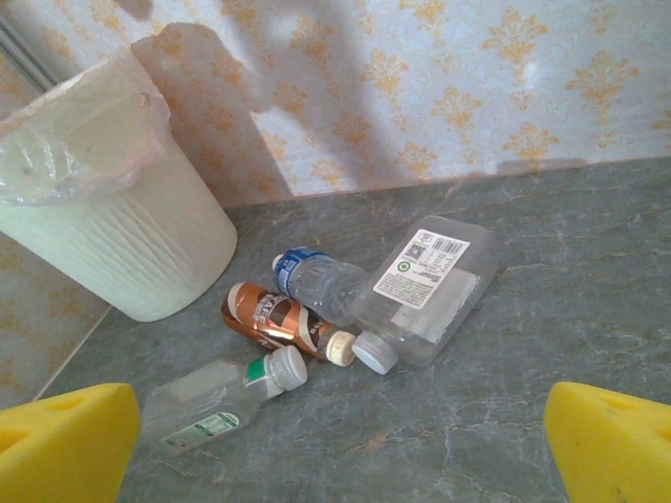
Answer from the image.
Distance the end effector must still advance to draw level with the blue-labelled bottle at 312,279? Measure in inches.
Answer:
Around 11.4 in forward.
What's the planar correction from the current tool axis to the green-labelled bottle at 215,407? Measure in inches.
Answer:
Move 4.6 in to the left and 8.9 in down.
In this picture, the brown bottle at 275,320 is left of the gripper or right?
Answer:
Left, I think.
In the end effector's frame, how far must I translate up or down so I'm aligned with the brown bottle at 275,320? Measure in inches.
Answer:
The up/down move of the end effector in its own frame that lines it up with the brown bottle at 275,320 is 7.1 in down.
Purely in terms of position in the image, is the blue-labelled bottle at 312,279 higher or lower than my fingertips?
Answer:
In the image, the blue-labelled bottle at 312,279 appears higher than the fingertips.
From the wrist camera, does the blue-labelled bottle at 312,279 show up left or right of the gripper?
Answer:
For the blue-labelled bottle at 312,279, it's left.
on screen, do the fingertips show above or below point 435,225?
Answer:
In the image, the fingertips are below point 435,225.
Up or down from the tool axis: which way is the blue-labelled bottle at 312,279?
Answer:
For pointing at the blue-labelled bottle at 312,279, the required vertical shift in the gripper's own frame is down.
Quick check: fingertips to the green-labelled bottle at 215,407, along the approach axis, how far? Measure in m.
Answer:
That'd be 0.208 m.
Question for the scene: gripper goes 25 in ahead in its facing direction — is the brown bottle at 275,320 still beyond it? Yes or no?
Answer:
No.
